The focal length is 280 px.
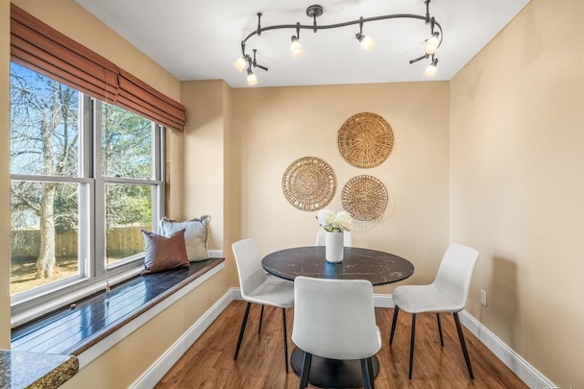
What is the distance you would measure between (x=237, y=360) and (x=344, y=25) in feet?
8.19

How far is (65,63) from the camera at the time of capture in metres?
1.74

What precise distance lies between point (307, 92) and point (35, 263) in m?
2.76

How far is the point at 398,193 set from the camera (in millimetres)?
3078

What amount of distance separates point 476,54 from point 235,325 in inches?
129

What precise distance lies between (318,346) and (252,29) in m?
2.17

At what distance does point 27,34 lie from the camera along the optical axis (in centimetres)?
150

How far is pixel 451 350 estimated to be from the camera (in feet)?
7.30

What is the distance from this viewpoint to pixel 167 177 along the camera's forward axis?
299 cm

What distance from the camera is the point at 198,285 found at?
255 cm

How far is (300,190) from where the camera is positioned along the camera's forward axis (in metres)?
3.22

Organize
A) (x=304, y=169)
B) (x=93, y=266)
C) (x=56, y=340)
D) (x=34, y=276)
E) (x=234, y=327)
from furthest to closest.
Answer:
(x=304, y=169), (x=234, y=327), (x=93, y=266), (x=34, y=276), (x=56, y=340)

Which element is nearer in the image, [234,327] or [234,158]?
[234,327]

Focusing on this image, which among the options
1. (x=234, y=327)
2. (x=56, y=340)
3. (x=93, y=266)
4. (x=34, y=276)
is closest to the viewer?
(x=56, y=340)

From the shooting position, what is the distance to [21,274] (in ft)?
5.48

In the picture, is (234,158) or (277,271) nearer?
(277,271)

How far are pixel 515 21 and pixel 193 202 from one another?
3.13 m

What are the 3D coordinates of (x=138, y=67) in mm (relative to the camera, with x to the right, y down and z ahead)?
(-1299, -1076, 2447)

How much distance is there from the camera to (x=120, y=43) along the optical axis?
7.34ft

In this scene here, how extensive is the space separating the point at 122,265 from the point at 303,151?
2.05m

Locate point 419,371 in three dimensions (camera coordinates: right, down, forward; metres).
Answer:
(0.89, 1.24, 1.97)

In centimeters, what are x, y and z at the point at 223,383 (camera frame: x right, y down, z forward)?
(-45, 124, 188)

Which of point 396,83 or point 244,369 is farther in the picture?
point 396,83
